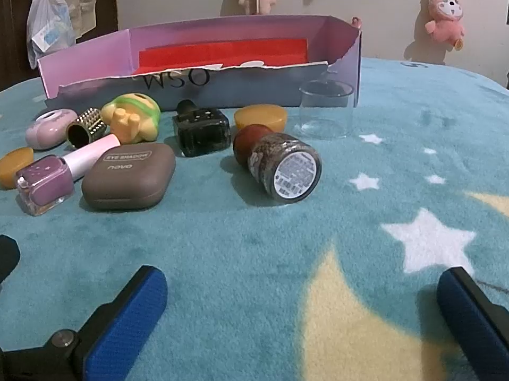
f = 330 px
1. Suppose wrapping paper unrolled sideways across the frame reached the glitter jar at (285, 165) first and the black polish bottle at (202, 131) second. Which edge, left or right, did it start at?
Right.
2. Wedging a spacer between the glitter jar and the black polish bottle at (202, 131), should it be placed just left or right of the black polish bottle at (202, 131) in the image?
Right.
